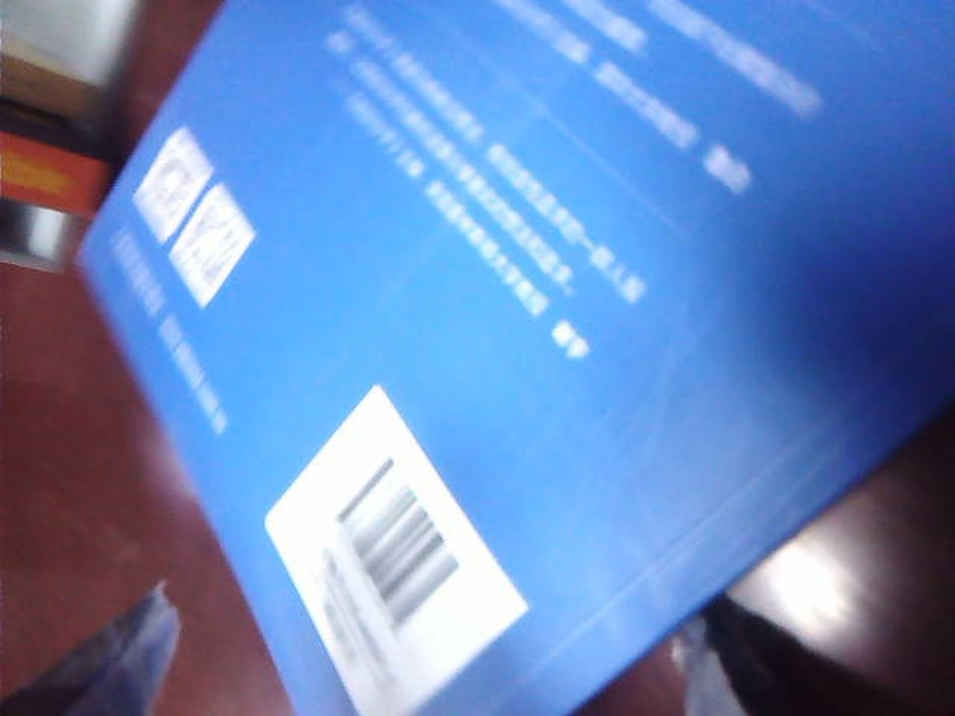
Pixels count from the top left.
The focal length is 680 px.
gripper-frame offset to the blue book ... 0.01 metres right / 0.03 metres up / 0.03 metres forward
